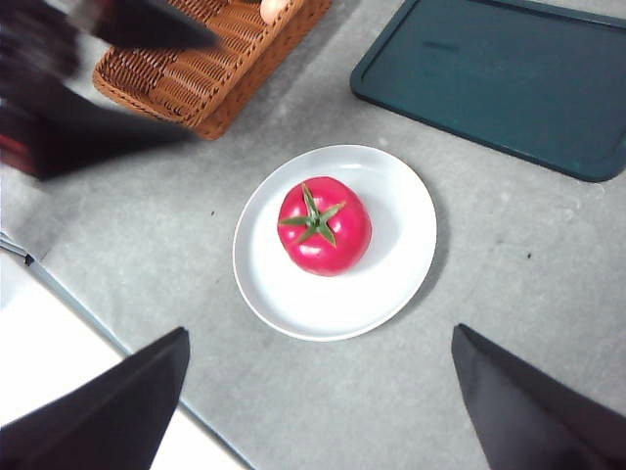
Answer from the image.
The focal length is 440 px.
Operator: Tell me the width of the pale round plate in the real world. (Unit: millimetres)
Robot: Approximately 184 millimeters.
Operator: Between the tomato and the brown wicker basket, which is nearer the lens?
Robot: The tomato.
